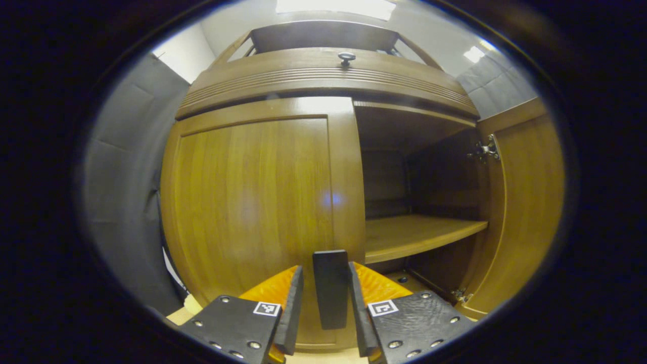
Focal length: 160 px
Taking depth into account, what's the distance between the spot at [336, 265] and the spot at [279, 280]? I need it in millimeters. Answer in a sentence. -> The direct distance between the spot at [336, 265] and the spot at [279, 280] works out to 56 millimeters.
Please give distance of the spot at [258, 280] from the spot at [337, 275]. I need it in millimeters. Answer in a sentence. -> A straight line from the spot at [258, 280] to the spot at [337, 275] would be 125 millimeters long.
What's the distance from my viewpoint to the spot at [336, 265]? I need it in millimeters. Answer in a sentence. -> Measured from the camera, the spot at [336, 265] is 134 millimeters away.
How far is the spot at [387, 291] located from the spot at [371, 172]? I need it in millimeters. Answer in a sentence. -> In the real scene, the spot at [387, 291] and the spot at [371, 172] are separated by 567 millimeters, point to point.
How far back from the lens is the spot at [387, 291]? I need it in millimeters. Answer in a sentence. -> Seen from the camera, the spot at [387, 291] lies at a depth of 77 millimeters.
